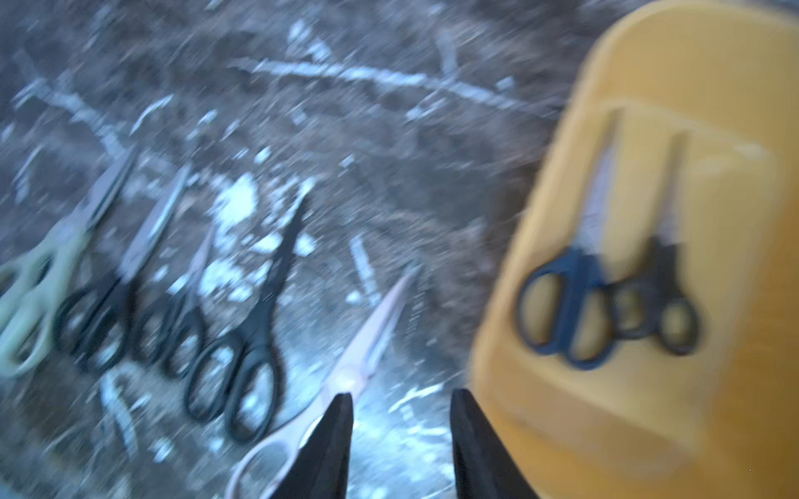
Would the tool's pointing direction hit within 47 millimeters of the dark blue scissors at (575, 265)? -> no
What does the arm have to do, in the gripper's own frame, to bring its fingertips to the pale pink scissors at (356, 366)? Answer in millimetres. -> left 30 millimeters / down 69 millimeters / forward 80 millimeters
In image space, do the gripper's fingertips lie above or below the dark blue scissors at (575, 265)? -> below
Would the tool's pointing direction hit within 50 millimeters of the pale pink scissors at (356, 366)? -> no
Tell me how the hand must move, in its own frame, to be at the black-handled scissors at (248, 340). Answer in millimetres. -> left 112 millimeters / down 62 millimeters / forward 96 millimeters
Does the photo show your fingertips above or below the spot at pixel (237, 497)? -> above
